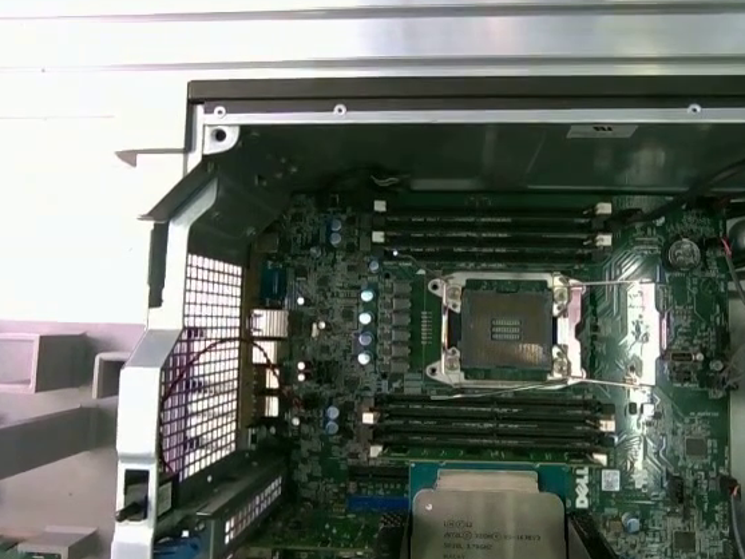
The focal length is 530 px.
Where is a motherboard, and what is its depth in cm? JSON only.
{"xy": [538, 333], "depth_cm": 34.5}
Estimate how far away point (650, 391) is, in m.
0.342
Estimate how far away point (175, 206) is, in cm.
22.8
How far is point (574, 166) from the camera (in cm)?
28.8
